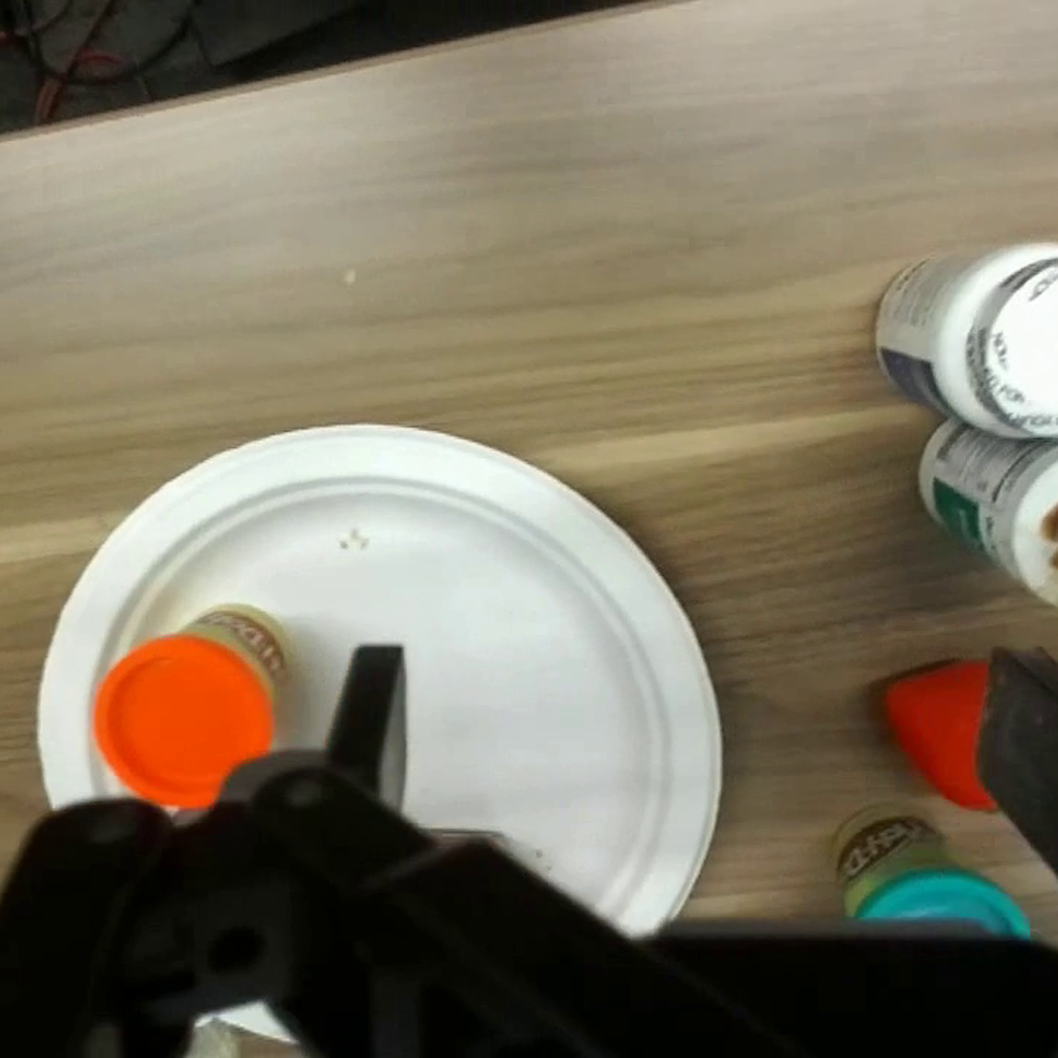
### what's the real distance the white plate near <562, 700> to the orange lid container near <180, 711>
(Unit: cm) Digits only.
12

